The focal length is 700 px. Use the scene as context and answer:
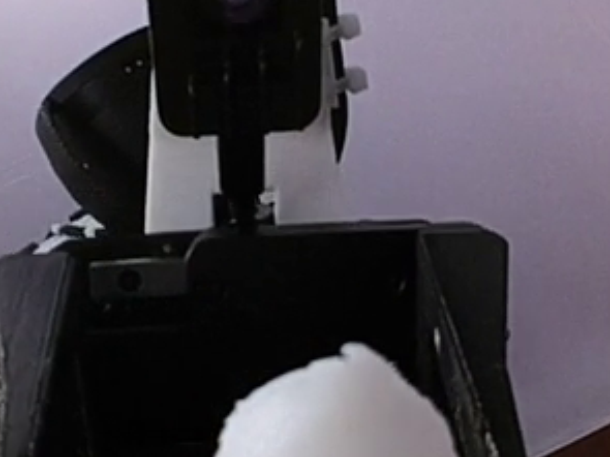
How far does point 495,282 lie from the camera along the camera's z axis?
134 mm

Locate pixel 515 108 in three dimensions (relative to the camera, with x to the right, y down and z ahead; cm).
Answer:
(18.7, -10.9, 60.5)

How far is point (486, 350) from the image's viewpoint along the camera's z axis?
0.116 metres

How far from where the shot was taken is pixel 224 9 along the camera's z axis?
13.7cm

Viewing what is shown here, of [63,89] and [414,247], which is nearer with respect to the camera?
[414,247]

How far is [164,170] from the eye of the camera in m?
0.216

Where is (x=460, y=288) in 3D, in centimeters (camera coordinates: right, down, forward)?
(2.9, 1.1, 13.1)

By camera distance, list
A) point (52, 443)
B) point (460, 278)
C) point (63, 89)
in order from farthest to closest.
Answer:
point (63, 89) → point (460, 278) → point (52, 443)

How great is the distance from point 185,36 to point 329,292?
6.4 centimetres

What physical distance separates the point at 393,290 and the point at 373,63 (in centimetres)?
47.2

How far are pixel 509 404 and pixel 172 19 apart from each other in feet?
0.317

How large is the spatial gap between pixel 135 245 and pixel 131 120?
0.069m

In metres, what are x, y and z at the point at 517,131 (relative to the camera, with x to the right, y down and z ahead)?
(0.191, -0.090, 0.611)

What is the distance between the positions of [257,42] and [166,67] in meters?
0.020

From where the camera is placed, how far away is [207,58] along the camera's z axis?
0.143m

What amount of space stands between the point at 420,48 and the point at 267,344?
486 millimetres

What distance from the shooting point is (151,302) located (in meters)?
0.160

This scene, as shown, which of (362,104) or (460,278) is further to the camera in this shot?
(362,104)

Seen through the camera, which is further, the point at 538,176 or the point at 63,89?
the point at 538,176

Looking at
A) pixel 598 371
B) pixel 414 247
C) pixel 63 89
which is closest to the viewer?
pixel 414 247

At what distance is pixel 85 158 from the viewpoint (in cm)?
22.7

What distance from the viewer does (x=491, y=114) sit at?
0.608m

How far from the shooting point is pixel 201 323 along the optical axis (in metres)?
0.157
